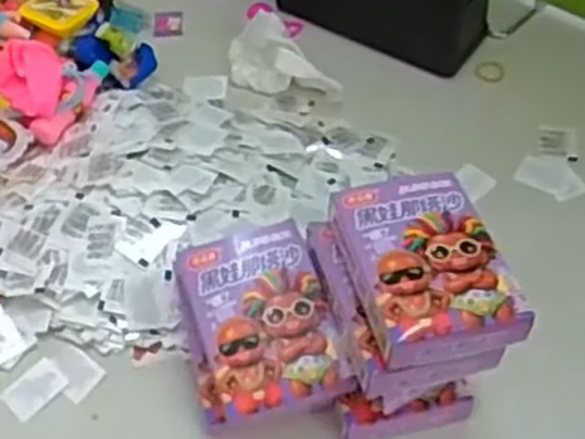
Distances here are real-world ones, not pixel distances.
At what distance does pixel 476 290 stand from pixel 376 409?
0.273 feet

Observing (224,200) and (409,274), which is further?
(224,200)

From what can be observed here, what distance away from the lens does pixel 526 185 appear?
0.55 m

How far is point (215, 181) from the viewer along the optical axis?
20.19 inches

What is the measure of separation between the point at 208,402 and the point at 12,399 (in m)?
0.11

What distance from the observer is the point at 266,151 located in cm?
54.1

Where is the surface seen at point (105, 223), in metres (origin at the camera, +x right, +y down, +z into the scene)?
(-0.110, 0.002, 0.496)

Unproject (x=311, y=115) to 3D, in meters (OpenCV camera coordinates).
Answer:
(0.012, -0.071, 0.586)

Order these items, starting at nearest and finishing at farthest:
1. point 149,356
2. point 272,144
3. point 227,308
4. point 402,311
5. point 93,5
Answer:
point 402,311 → point 227,308 → point 149,356 → point 272,144 → point 93,5

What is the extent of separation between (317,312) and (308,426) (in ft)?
0.21

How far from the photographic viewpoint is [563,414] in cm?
46.2

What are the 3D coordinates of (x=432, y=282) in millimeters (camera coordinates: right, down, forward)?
(62, 28, 395)

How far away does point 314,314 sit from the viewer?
431 millimetres

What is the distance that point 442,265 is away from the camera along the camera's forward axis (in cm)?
40.2

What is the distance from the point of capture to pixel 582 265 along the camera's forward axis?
20.20 inches

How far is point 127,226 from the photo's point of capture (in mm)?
495

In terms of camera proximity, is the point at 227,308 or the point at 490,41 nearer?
the point at 227,308

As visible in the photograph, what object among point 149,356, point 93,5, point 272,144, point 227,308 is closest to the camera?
point 227,308

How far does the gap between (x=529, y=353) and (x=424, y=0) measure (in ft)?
0.83

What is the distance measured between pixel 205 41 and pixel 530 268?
0.935 feet

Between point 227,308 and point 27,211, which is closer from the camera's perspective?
point 227,308

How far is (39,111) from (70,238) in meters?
0.10

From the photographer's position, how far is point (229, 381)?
0.42 m
